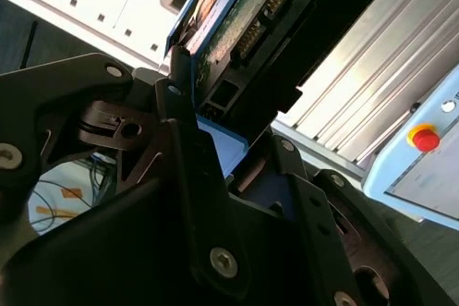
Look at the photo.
**Question:** Wider than 6.7 cm? I mean the red button at column 426, row 140. Format: JSON
**Answer:** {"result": false}

**Question:** Guess how far the red button at column 426, row 140 is from the lens. In cm, please. Format: JSON
**Answer:** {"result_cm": 47.3}

